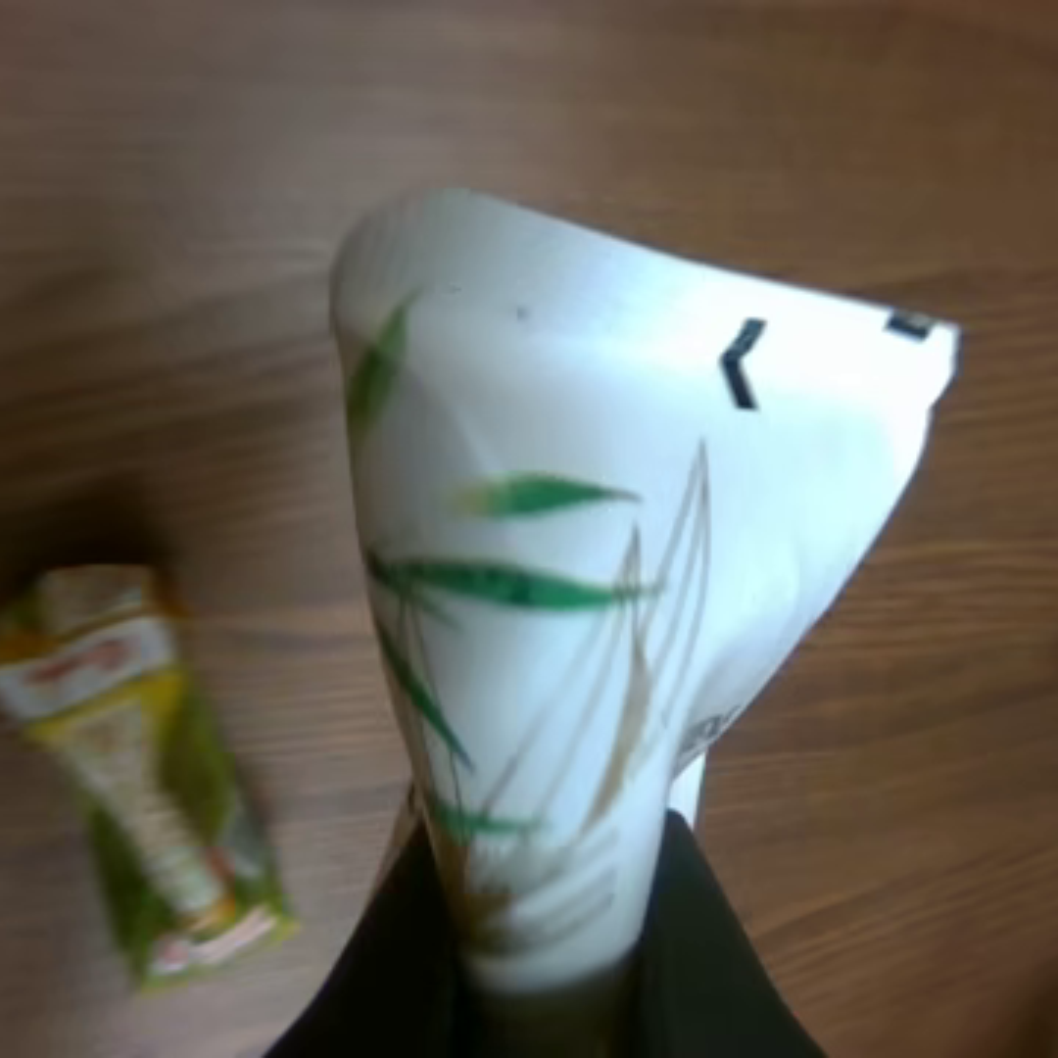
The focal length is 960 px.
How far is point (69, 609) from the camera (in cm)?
28.5
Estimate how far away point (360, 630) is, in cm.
35.2
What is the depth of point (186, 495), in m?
0.32
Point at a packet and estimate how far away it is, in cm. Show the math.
Location: (89, 680)
Edges: (48, 575), (221, 965)
Apparent size = sqrt((221 - 48)**2 + (965 - 575)**2) = 427 px
Actual size ~ 13.5 cm
Distance from the camera = focal length * actual size / apparent size = 960 * 13.5 / 427 = 30.4 cm
